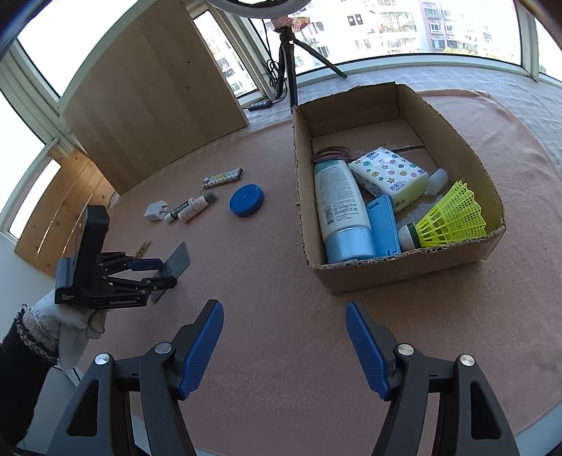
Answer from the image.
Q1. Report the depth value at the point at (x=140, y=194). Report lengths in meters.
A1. About 0.555 m.

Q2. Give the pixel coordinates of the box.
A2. (x=393, y=276)

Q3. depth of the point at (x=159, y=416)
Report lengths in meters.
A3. About 0.038 m.

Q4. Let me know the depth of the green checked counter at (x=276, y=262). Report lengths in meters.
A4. Not in this picture.

